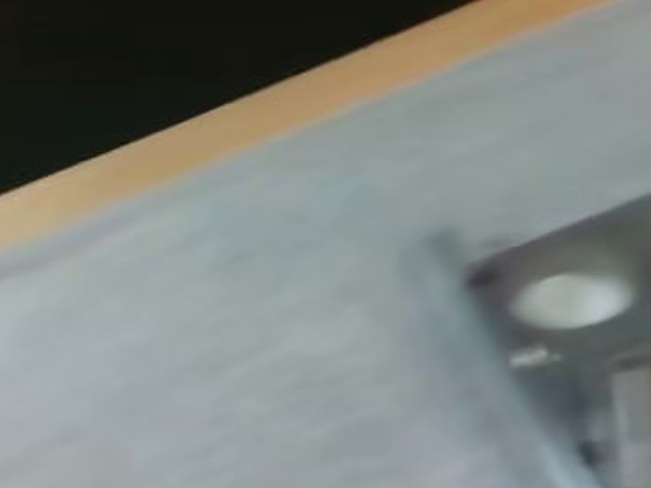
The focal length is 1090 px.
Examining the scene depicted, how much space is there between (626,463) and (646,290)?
7.8 cm

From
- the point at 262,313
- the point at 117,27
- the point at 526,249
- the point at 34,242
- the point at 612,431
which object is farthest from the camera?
the point at 117,27

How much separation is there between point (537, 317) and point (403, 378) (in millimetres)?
83

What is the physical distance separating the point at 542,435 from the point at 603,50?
28.8cm

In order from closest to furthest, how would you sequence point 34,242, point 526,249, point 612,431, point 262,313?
point 612,431
point 526,249
point 262,313
point 34,242

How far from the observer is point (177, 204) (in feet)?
1.982

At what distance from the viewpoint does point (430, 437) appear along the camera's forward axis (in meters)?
0.471

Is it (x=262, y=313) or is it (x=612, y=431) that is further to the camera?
(x=262, y=313)

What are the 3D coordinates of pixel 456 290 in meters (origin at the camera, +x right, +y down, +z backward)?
(0.055, 0.020, -0.456)

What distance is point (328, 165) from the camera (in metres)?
0.598

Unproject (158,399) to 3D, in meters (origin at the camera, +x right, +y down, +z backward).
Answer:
(-0.078, 0.072, -0.517)

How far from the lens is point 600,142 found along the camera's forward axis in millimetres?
564

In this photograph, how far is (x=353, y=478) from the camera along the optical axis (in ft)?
1.531

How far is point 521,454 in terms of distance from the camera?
0.456 metres

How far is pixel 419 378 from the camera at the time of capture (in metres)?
0.492

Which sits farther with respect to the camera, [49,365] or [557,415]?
[49,365]

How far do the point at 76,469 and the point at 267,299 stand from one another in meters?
0.118

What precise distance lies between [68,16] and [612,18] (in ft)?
1.560

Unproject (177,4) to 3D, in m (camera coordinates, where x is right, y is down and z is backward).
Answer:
(-0.126, -0.205, -0.936)

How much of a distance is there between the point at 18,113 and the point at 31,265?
0.387m

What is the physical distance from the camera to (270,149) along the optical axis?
61.7 centimetres

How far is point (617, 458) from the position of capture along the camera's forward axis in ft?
1.268

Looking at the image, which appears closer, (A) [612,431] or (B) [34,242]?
(A) [612,431]
